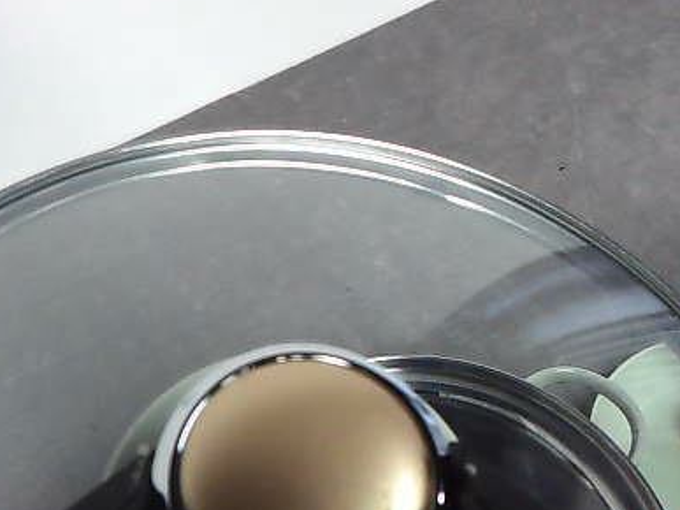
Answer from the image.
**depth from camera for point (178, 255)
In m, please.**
0.559 metres.

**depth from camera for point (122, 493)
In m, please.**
0.108 metres.

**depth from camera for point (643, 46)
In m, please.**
0.847 metres.

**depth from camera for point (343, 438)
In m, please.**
0.109 metres.

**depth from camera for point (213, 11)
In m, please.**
0.755 metres.

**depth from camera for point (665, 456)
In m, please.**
0.513 metres.

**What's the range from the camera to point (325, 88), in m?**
0.840 metres.

